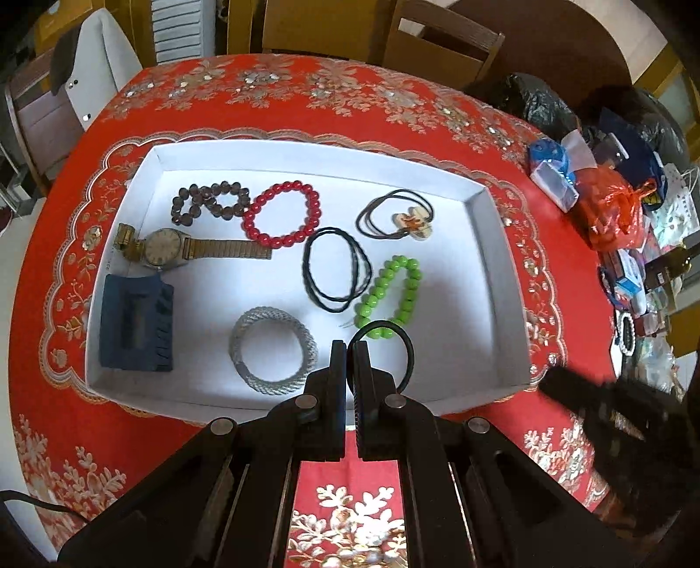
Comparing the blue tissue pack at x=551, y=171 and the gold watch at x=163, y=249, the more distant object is the blue tissue pack.
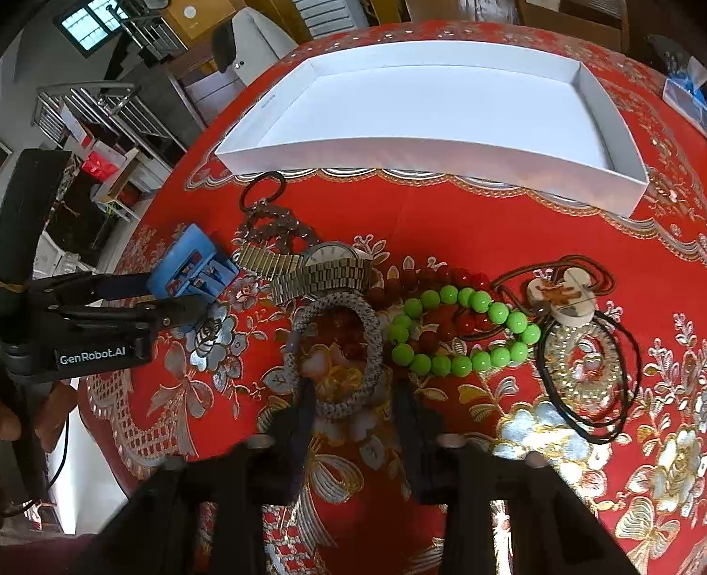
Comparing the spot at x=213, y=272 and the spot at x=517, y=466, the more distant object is the spot at x=213, y=272.
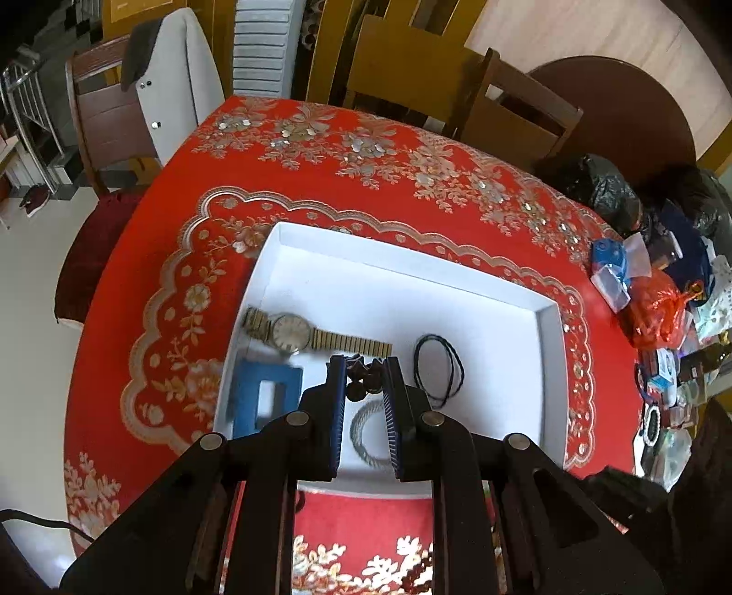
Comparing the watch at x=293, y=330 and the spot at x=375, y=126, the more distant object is the spot at x=375, y=126.
